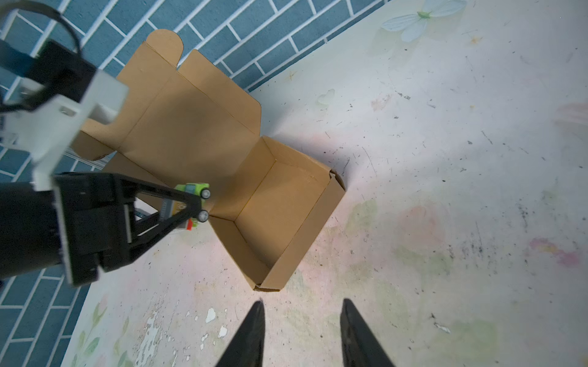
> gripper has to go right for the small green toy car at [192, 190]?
no
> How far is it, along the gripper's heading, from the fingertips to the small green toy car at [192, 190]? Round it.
The remaining forward travel before the fingers are even with the small green toy car at [192, 190] is 14 cm.
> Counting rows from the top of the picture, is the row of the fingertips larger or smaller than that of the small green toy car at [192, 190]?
The row number is larger for the fingertips.
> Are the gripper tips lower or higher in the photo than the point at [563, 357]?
The gripper tips are higher in the photo.
